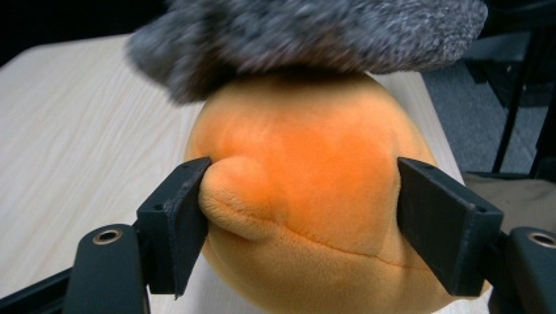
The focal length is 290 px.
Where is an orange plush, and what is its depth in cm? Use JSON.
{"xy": [303, 132], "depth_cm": 8.4}
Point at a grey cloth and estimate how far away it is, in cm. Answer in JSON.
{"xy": [217, 39], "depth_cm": 9.8}
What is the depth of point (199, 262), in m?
0.181
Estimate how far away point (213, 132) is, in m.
0.092
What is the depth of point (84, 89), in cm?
36.0
